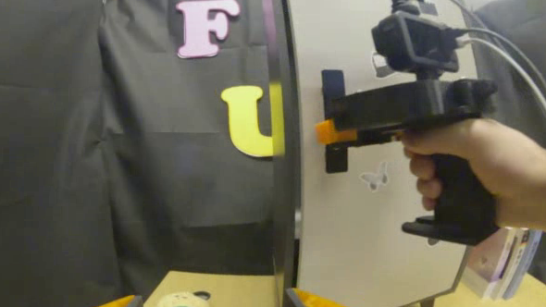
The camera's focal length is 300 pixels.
Of the two, the surface at 441,106 and the cabinet door near 365,176, the farther is the cabinet door near 365,176.
The camera depth at the surface at 107,128 is 1123 mm.
The surface at 396,162 appears at a camera distance of 493 mm.
Judging by eye, the surface at 159,213 is 1157 mm from the camera.
Measured from the camera, the surface at 221,210 is 1177 mm away.
The distance between the camera and the surface at 224,205 comes out to 1178 mm.
The cabinet door near 365,176 and the surface at 441,106 are 307 mm apart.
The distance from the camera to the surface at 205,9 is 1298 mm.
